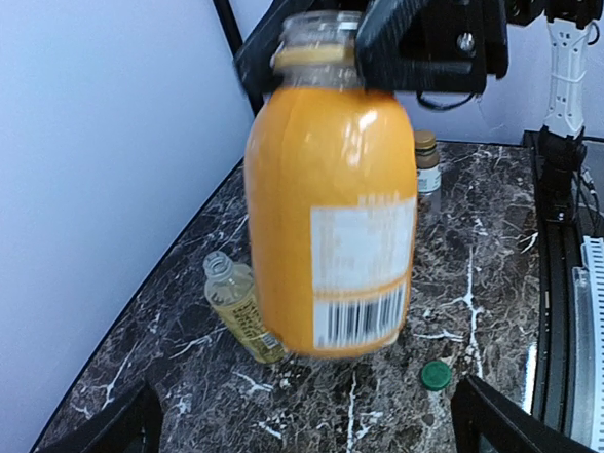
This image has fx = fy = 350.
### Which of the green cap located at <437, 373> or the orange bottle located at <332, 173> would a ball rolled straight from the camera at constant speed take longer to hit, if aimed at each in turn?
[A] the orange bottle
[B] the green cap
B

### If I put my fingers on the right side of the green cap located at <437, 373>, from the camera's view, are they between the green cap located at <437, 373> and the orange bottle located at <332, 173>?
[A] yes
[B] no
B

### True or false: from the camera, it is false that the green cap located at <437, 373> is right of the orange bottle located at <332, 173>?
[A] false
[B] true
A

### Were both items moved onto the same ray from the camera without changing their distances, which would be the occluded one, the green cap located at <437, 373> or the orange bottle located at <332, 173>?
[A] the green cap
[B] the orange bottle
A

